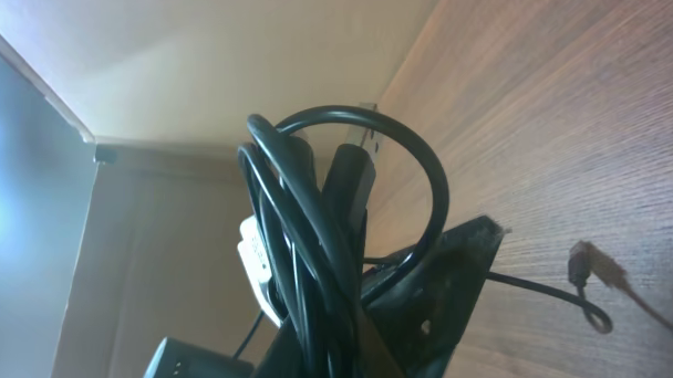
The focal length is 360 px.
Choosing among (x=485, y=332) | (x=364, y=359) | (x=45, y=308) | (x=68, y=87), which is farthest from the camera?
(x=45, y=308)

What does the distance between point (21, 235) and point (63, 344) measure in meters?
0.302

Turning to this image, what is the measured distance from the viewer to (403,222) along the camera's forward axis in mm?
579

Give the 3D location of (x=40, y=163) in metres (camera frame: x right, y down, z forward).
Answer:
(-0.790, -0.070, 0.938)

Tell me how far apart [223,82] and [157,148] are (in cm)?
44.8

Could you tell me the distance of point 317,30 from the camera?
613 mm

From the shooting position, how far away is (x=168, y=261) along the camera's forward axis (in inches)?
39.31

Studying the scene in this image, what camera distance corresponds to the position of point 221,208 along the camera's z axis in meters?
1.054

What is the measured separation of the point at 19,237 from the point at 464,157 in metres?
1.089

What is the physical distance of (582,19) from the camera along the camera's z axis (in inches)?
10.20

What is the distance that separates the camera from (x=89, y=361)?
91.2 cm

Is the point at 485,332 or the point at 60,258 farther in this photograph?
the point at 60,258

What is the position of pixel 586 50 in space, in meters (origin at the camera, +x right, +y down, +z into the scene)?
(0.176, -0.098, 0.253)

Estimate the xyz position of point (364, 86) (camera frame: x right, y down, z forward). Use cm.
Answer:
(5.9, -21.5, 75.2)

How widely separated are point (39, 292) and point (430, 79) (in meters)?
1.112

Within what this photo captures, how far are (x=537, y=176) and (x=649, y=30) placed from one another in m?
0.117

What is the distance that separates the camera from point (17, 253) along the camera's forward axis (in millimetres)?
898

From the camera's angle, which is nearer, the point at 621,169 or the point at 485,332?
the point at 621,169

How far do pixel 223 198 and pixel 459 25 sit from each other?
820 millimetres

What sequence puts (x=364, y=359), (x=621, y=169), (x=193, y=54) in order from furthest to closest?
(x=193, y=54) → (x=621, y=169) → (x=364, y=359)

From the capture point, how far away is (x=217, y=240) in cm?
102.7

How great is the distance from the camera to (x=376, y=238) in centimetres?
71.9
